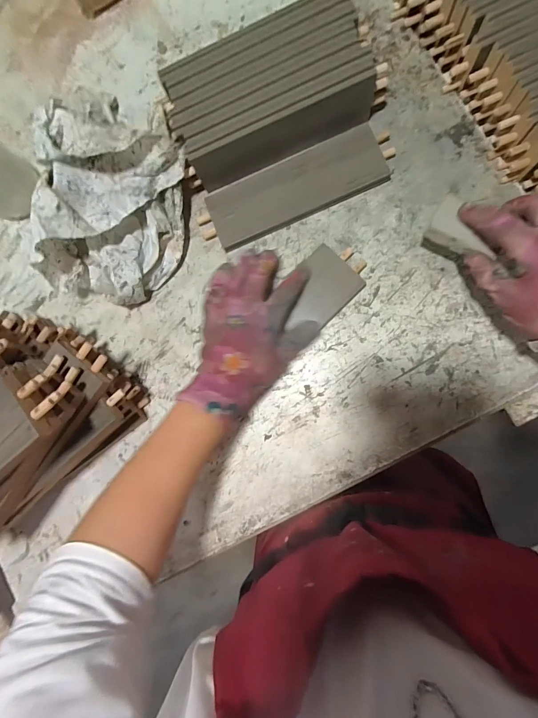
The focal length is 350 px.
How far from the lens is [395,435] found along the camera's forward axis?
37.6cm

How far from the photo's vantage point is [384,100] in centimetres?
39.9

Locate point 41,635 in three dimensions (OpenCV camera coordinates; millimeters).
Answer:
(-138, 167, 209)

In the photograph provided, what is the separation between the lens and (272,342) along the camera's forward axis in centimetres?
33.9

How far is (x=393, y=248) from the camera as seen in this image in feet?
1.276

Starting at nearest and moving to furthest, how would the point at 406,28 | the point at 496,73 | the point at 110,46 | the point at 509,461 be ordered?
the point at 496,73 < the point at 406,28 < the point at 110,46 < the point at 509,461

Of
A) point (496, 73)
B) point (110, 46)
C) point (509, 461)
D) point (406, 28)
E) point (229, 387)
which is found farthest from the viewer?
point (509, 461)

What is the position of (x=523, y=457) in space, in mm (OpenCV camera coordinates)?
(877, 342, 1194)

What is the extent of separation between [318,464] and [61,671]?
0.864 feet

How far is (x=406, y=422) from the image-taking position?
374 millimetres

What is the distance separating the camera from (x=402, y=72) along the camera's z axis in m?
0.399

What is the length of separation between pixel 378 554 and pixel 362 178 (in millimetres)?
365

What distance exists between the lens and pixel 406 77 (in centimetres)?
39.9

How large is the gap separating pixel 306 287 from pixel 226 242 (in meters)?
0.106

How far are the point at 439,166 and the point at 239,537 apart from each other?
0.475 meters

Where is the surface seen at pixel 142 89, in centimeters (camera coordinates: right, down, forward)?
(-15.8, -33.8, 43.3)

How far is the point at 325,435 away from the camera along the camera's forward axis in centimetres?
38.6

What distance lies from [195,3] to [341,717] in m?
0.678

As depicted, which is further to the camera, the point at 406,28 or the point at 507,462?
the point at 507,462

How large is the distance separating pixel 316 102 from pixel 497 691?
457mm

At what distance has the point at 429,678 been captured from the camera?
0.161m

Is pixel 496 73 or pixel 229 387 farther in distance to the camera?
pixel 496 73

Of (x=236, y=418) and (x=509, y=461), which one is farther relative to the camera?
(x=509, y=461)
